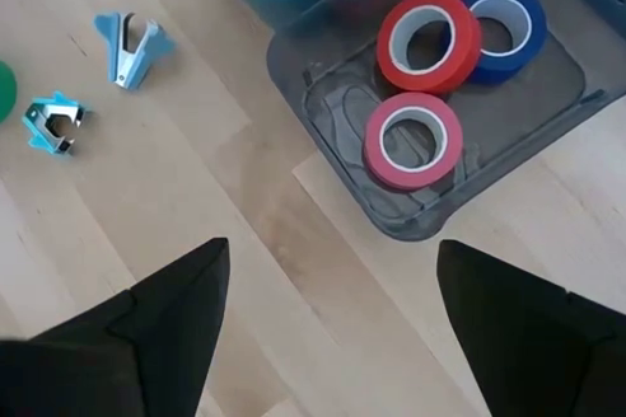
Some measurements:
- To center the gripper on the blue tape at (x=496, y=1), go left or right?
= right
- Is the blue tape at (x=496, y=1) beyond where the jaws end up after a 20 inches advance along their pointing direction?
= No.
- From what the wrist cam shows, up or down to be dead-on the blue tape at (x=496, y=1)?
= up
